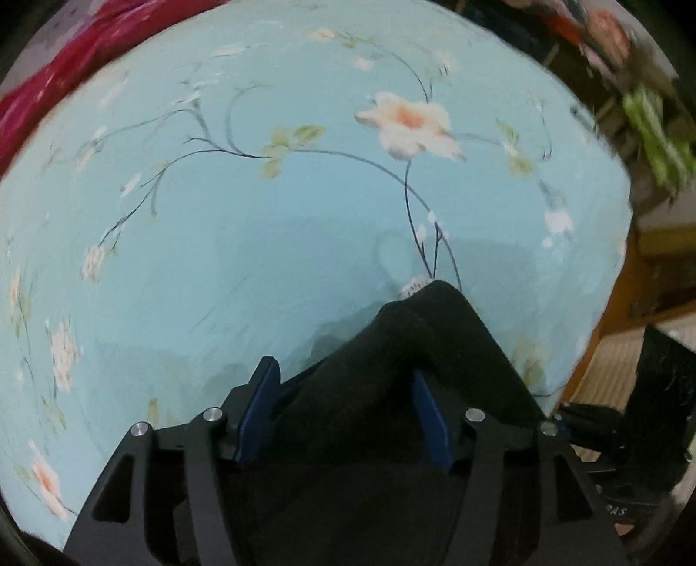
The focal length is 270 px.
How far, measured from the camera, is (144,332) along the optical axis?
0.161 metres

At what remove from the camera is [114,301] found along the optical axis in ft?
0.533

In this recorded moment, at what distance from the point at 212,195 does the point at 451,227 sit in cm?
19.3

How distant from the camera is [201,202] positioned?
7.42 inches

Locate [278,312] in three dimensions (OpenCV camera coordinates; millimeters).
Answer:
(-43, 13, 172)

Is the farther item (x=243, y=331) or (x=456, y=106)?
(x=456, y=106)

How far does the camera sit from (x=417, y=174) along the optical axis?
205mm

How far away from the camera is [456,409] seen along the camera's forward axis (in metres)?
0.082

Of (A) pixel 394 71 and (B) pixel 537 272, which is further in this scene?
(A) pixel 394 71

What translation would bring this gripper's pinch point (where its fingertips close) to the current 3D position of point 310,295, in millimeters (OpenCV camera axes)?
(-21, -32, 45)

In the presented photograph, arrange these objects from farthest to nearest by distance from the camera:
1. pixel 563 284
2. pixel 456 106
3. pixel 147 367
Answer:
pixel 456 106 > pixel 563 284 > pixel 147 367

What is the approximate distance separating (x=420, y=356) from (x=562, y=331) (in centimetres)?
17.5

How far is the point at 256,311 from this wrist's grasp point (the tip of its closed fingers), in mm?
73

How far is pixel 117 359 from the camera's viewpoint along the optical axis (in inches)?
5.99

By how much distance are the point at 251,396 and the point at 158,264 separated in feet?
0.496

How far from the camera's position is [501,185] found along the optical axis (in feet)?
0.684

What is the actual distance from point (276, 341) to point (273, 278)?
42mm

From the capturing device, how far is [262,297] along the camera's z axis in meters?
0.174

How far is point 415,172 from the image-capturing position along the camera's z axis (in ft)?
0.673

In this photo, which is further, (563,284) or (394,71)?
(394,71)

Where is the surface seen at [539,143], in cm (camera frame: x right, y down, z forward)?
(24.6, -18.6, 23.1)

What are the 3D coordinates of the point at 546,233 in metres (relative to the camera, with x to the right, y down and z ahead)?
(0.197, -0.056, 0.201)

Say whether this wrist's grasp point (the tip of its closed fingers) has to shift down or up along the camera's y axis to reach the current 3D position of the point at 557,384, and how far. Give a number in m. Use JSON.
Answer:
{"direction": "down", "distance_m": 0.047}

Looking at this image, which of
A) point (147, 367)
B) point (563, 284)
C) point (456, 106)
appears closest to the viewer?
point (147, 367)

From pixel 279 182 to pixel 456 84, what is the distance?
10.78 inches

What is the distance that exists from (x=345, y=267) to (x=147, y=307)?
154mm

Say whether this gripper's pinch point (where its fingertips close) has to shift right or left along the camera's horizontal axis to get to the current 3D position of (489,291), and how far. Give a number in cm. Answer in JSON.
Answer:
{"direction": "right", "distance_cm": 11.2}
